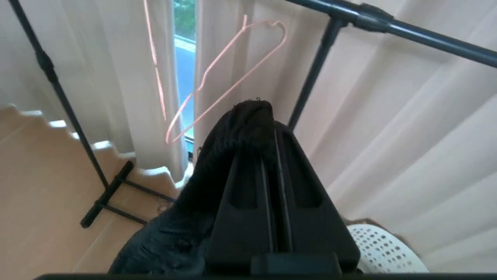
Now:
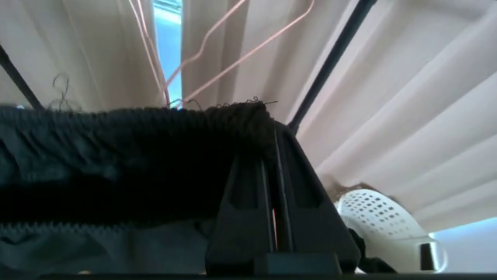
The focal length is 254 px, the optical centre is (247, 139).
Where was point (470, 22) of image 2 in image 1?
[443, 66]
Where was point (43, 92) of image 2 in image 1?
[81, 110]
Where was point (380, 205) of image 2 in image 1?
[386, 244]
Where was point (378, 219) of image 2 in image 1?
[385, 260]
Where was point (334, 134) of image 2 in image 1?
[333, 165]
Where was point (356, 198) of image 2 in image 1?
[361, 234]
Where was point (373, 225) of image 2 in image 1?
[380, 265]
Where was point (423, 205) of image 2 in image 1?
[432, 249]
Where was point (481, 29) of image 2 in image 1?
[455, 72]
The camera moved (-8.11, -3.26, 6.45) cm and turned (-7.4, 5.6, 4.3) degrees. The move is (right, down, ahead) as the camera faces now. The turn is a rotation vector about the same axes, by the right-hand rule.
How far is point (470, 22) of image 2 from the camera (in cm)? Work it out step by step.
In image 1: (443, 66)
Lens distortion: small
With the camera's turn undone = (443, 66) rotated by (7.4, -5.6, -4.3) degrees = (407, 22)
Disparity in x = 407 - 470 = -63 px
Pixels from centre = 407 - 247 = 160 px
Depth = (focal length * move right - pixels from centre * move ahead) / disparity = (254 * (-8.11) - 160 * 6.45) / (-63) = (-2059.94 - 1032) / (-63) = -3091.94 / (-63) = 49.1 cm
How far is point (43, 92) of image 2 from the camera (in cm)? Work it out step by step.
In image 1: (81, 110)
Lens distortion: small
With the camera's turn undone = (81, 110) rotated by (7.4, -5.6, -4.3) degrees = (36, 87)
Disparity in x = 36 - 43 = -7 px, too small to triangulate
Depth by eye ~ 108.2 cm
